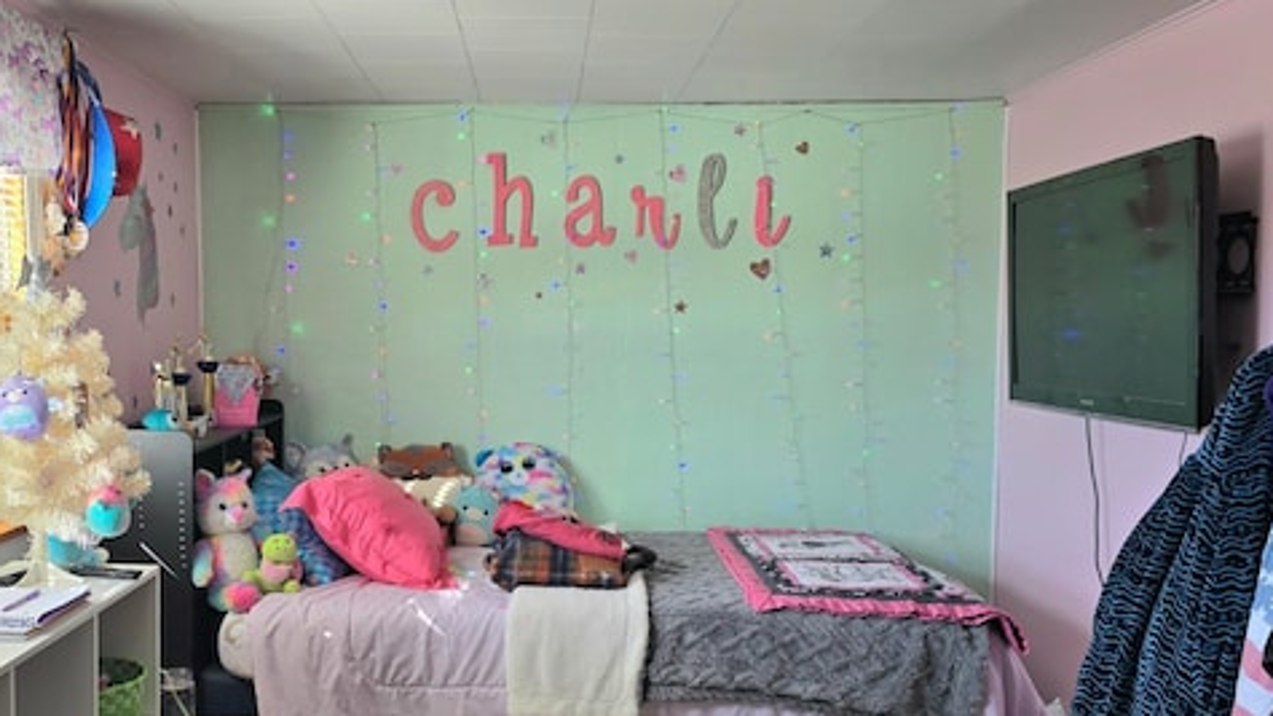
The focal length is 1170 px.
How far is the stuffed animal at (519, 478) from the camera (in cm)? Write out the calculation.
Opposite edges: (474, 464), (574, 484)
Real size ≈ 36.9 cm
Size in pixels = sqrt((574 - 474)^2 + (484 - 464)^2) = 102 px
Depth = focal length * real size / size in pixels = 1170 * 36.9 / 102 = 423.3 cm
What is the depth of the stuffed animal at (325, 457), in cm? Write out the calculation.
Opposite edges: (285, 462), (356, 452)
Real size ≈ 25.8 cm
Size in pixels = sqrt((356 - 285)^2 + (462 - 452)^2) = 72 px
Depth = focal length * real size / size in pixels = 1170 * 25.8 / 72 = 419.2 cm
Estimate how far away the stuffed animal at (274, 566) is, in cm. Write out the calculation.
Opposite edges: (274, 532), (274, 592)
Real size ≈ 16.6 cm
Size in pixels = 592 - 532 = 60 px
Depth = focal length * real size / size in pixels = 1170 * 16.6 / 60 = 323.7 cm
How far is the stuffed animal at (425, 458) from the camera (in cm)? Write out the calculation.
Opposite edges: (376, 463), (463, 459)
Real size ≈ 32.1 cm
Size in pixels = sqrt((463 - 376)^2 + (463 - 459)^2) = 87 px
Depth = focal length * real size / size in pixels = 1170 * 32.1 / 87 = 431.7 cm
